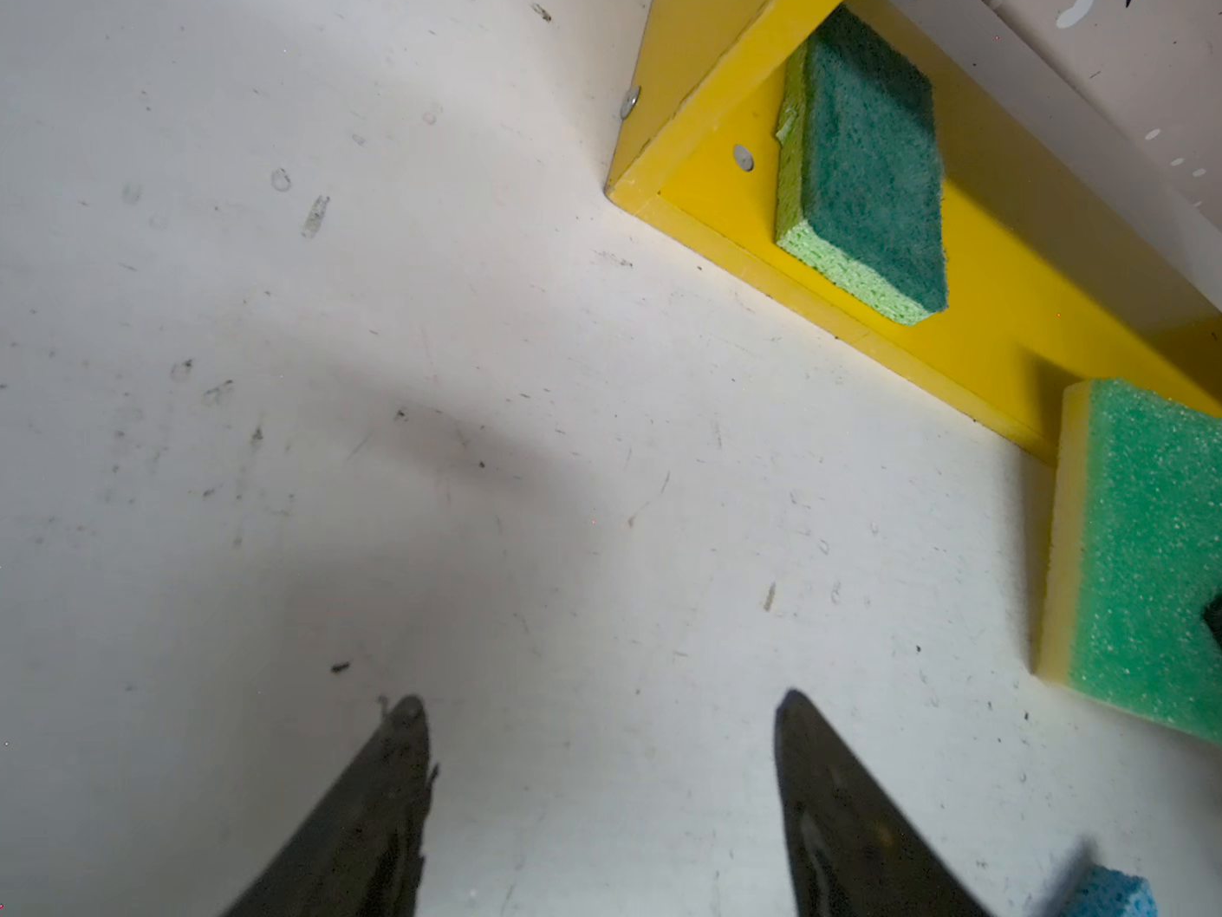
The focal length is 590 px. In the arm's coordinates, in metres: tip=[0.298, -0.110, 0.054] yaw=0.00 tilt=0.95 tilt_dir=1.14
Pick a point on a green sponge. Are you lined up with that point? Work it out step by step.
Green sponge: at (860, 171)
Where the gripper would land if lowered straight down: (502, 692)
Offset right in the image ≈ 0.112 m
Offset up in the image ≈ 0.153 m
Image right, in the arm's axes = (cos(yaw), sin(yaw)) = (cos(0.00), sin(0.00)) = (1.000, 0.000)
Image up, in the arm's axes = (-sin(yaw), cos(yaw)) = (0.000, 1.000)
Move = offset right × image right + offset up × image up = 0.112 × (1.000, 0.000) + 0.153 × (0.000, 1.000) = (0.112, 0.153) m
Target = tip + move = (0.298, -0.110) + (0.112, 0.153) = (0.410, 0.043) m
Distance to move = √(0.112² + 0.153²) = 0.190 m
Lined up (within 0.02 m)? 0.190 ≥ 0.02, so no
